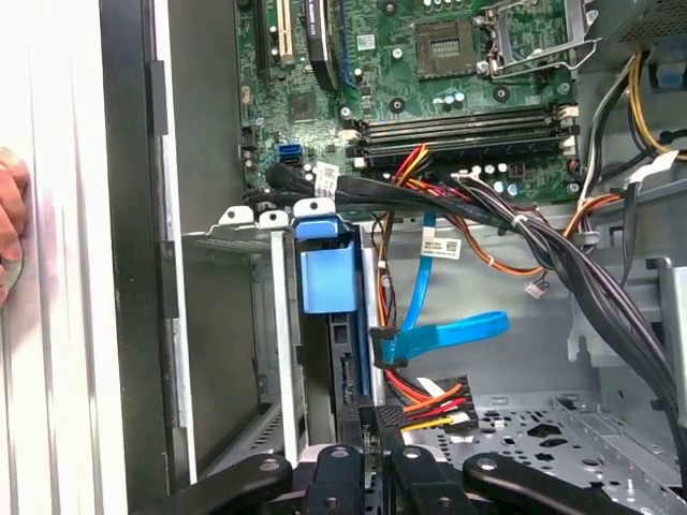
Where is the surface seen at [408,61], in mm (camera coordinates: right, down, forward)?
(50, -149, 316)

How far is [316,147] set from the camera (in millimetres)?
321

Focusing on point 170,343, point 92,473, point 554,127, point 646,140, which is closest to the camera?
point 170,343

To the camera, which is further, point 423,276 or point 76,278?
point 76,278

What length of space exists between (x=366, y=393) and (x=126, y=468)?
0.101 m

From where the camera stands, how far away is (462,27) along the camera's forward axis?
30.9 cm

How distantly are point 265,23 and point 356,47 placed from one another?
0.072 meters

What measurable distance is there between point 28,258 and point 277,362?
24.1 centimetres

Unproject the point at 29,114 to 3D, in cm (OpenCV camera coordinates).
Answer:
(-27.5, -13.1, 37.2)

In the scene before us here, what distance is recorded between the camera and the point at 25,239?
36.8 cm

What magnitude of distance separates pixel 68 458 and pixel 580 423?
0.403 meters

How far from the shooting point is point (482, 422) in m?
0.291

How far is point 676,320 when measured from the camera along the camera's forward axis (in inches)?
6.26

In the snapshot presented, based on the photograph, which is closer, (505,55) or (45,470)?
(505,55)

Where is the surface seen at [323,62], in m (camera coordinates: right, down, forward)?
(-0.011, -0.121, 0.258)

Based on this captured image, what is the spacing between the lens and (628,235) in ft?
0.743

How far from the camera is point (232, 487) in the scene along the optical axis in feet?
0.320

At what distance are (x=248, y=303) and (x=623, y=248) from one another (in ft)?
0.812

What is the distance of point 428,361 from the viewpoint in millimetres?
325

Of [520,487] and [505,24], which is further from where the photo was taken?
[505,24]

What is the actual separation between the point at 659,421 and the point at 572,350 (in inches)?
2.22

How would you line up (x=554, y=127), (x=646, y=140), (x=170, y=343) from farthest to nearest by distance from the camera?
(x=554, y=127) → (x=646, y=140) → (x=170, y=343)

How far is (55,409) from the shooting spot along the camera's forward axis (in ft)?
1.194
